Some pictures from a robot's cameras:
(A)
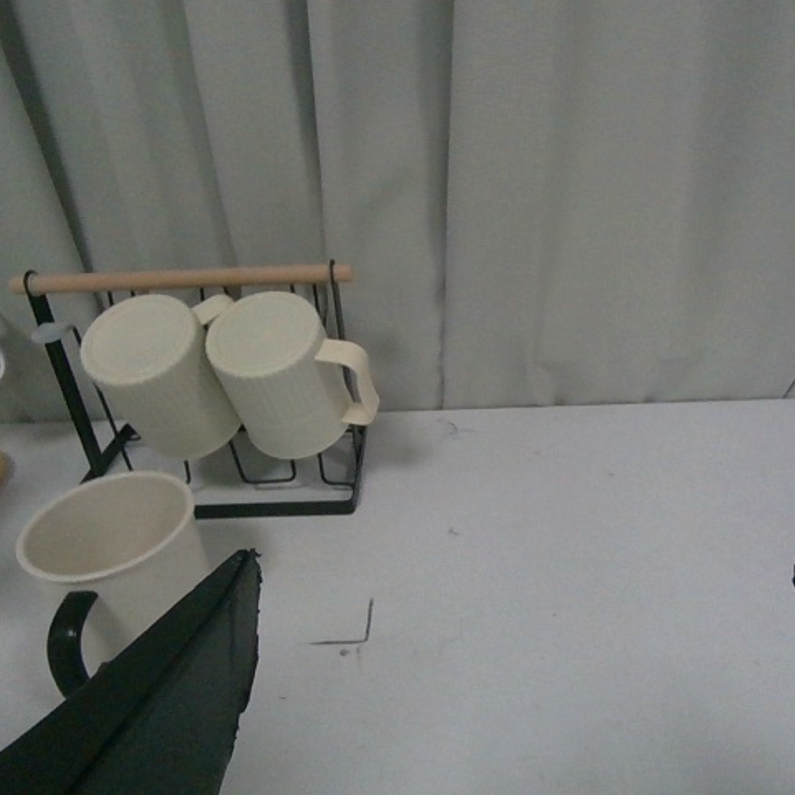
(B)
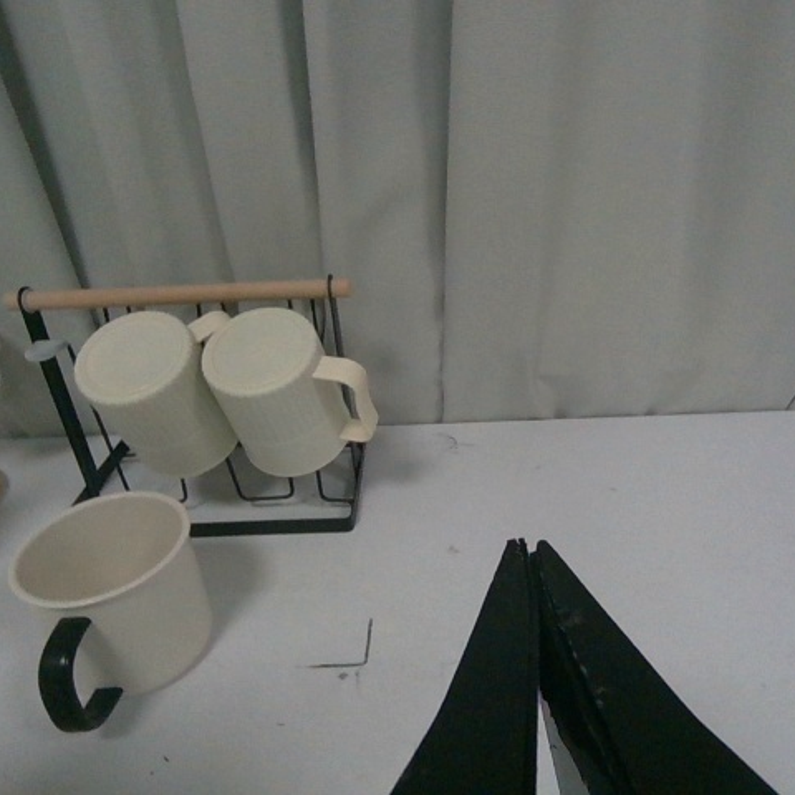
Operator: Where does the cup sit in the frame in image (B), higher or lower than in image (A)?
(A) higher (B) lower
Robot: (B)
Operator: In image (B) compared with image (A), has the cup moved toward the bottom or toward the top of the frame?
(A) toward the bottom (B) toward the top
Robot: (A)
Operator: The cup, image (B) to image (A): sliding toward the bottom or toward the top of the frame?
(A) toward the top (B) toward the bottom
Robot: (A)
